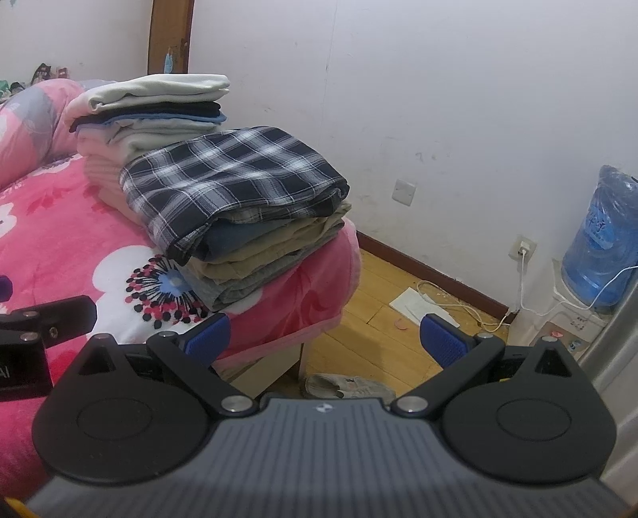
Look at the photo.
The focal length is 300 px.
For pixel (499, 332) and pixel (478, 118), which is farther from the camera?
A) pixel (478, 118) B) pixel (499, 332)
B) pixel (499, 332)
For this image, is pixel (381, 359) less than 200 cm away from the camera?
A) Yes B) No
A) Yes
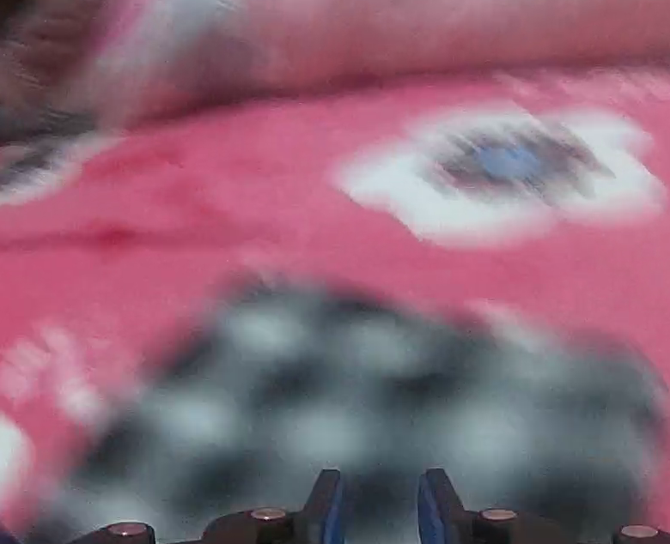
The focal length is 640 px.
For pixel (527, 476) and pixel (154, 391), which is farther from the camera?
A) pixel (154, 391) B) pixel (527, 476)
A) pixel (154, 391)
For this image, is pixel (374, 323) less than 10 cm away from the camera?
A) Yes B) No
B) No
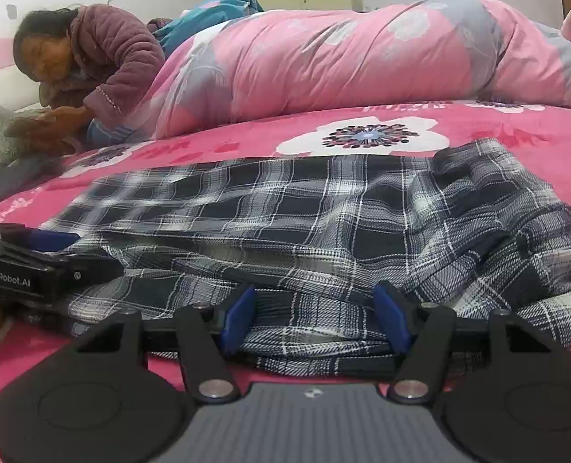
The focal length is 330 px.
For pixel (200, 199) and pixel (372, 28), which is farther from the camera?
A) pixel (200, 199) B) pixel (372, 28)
B) pixel (372, 28)
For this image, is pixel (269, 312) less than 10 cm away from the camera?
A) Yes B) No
B) No
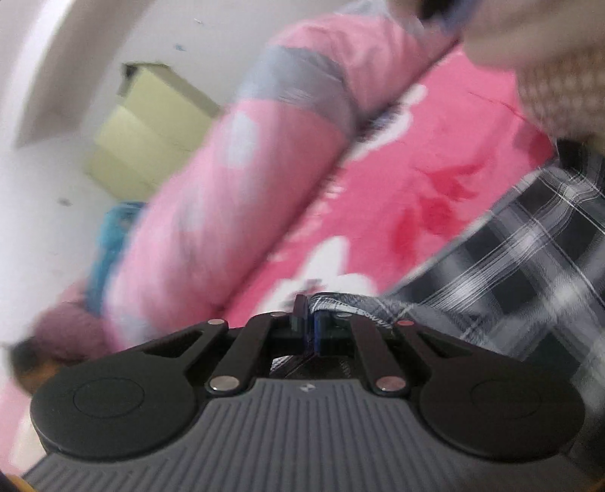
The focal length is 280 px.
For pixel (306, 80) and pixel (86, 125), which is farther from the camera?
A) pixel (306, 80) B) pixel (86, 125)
B) pixel (86, 125)
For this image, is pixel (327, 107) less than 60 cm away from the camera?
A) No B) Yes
B) Yes
